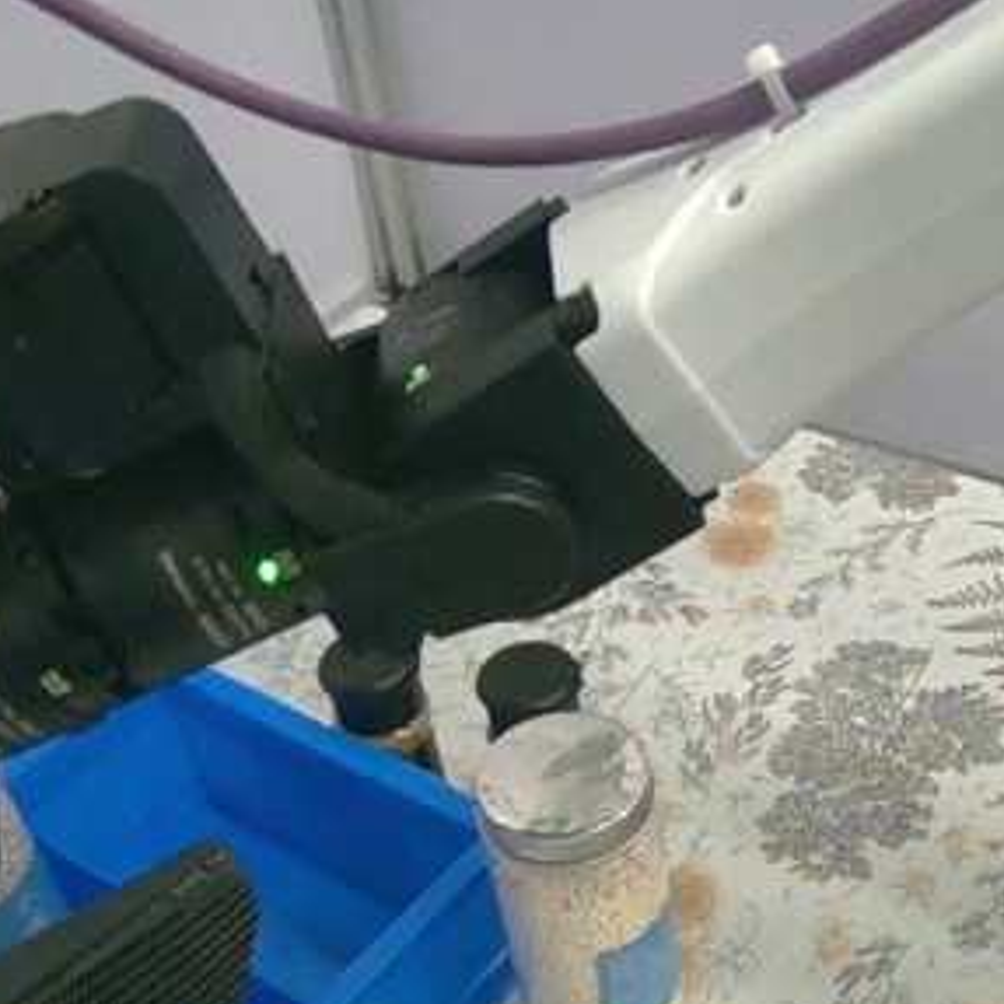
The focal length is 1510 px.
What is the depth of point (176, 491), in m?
0.321
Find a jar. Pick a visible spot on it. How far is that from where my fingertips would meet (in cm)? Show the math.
Where the fingertips would meet: at (695, 870), depth ~ 14.9 cm
Jar: at (561, 785), depth ~ 48.0 cm
Ahead = object depth - fingertip depth = 48.0 - 14.9 = 33.1 cm
Right of the fingertips ~ -4.8 cm
Down from the fingertips ~ 1.5 cm
Straight-line distance = sqrt(ahead**2 + right**2 + down**2) = sqrt(33.1**2 + (-4.8)**2 + 1.5**2) = 33.5 cm
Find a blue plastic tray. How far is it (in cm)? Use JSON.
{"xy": [201, 767], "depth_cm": 66.7}
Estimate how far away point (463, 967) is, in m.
0.564
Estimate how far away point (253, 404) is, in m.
0.303
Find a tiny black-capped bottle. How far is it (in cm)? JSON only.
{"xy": [529, 666], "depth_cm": 58.9}
